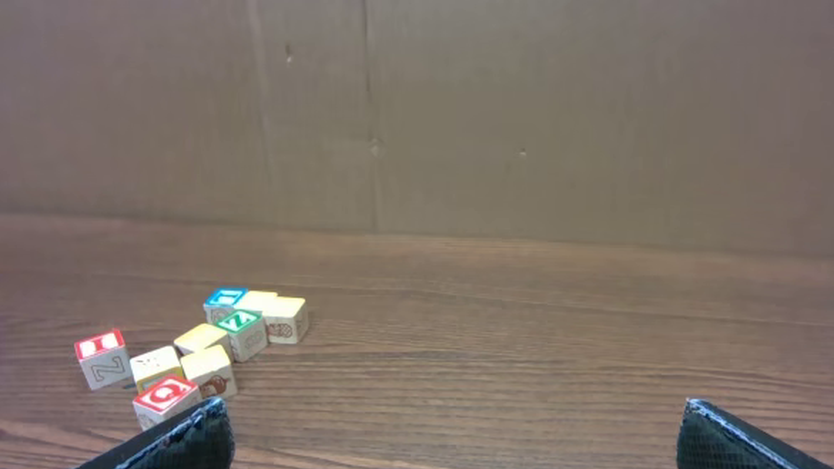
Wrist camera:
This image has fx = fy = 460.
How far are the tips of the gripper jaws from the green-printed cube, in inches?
13.6 inches
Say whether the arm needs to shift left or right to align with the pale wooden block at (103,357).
left
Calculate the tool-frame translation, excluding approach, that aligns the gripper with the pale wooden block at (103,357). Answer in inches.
10.8 inches to the left and 5.9 inches down
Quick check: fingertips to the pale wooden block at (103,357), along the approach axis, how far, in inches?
8.6 inches
